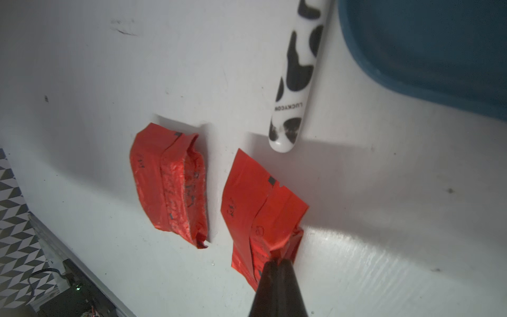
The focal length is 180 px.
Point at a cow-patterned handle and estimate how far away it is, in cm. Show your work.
Position in the image: (294, 85)
Edges: (283, 70), (311, 77)
Apparent size = √((311 - 283)² + (77 - 70)²) = 29 px
True size ≈ 1.4 cm
Distance = focal length × true size / apparent size = 180 × 1.4 / 29 = 8.7 cm
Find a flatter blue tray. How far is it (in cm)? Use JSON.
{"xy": [430, 49], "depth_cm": 6.9}
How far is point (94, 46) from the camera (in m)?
0.16
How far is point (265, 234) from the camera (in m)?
0.09
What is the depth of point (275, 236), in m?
0.09
